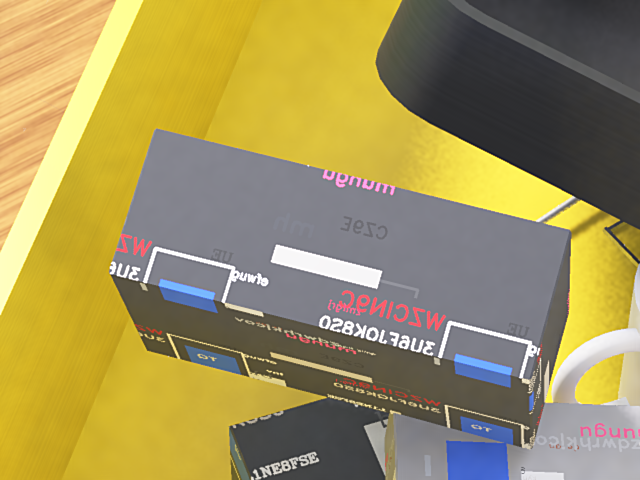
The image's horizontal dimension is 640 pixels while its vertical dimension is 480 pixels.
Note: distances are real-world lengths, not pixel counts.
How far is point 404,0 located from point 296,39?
0.754ft

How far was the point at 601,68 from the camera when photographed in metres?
1.250

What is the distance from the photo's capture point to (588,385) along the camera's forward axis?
4.177ft

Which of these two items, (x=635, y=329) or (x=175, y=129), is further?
(x=175, y=129)

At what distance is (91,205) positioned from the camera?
1.186 meters

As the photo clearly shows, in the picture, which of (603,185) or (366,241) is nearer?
(366,241)

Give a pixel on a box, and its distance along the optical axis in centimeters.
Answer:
[345,287], 106.3 centimeters

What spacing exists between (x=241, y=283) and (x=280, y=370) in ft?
0.271

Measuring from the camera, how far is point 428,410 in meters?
1.133

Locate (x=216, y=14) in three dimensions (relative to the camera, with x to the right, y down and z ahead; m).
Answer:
(-0.049, -0.106, 1.326)

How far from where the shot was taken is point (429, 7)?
1.152m

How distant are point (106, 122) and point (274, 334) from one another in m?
0.144

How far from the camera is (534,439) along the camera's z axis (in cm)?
114.4

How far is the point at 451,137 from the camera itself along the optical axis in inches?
53.59

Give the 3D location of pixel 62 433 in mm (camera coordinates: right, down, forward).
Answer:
(-112, 84, 1227)

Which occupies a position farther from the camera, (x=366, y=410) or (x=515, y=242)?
(x=366, y=410)

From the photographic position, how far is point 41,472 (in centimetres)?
120.7

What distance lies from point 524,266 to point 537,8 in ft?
0.782
